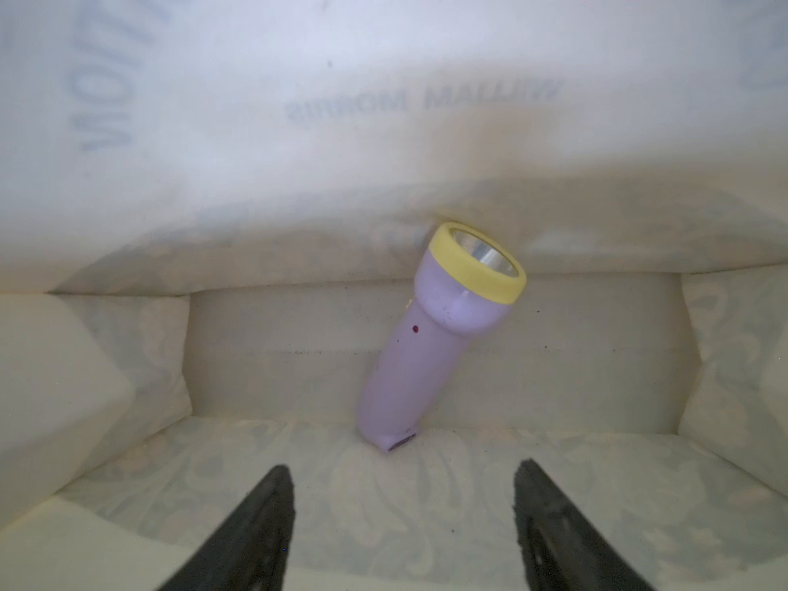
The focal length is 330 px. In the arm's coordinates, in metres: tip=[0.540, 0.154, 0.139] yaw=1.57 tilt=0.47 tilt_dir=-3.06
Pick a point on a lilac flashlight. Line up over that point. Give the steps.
Lilac flashlight: pixel (423, 348)
Going straight down, the gripper lands at: (410, 400)
Offset right in the picture: about 0.006 m
Offset up in the picture: about 0.027 m
Picture right, in the arm's axes = (cos(yaw), sin(yaw)) = (cos(1.57), sin(1.57)) = (0.001, 1.000)
Picture up, in the arm's axes = (-sin(yaw), cos(yaw)) = (-1.000, 0.001)
Move = offset right * picture right + offset up * picture up = 0.006 * (0.001, 1.000) + 0.027 * (-1.000, 0.001) = (-0.027, 0.006) m
New position = tip + move = (0.540, 0.154) + (-0.027, 0.006) = (0.513, 0.160) m
Distance to move = sqrt((-0.027)^2 + 0.006^2) = 0.028 m
Already lined up (within 0.02 m)? 0.028 >= 0.02, so no
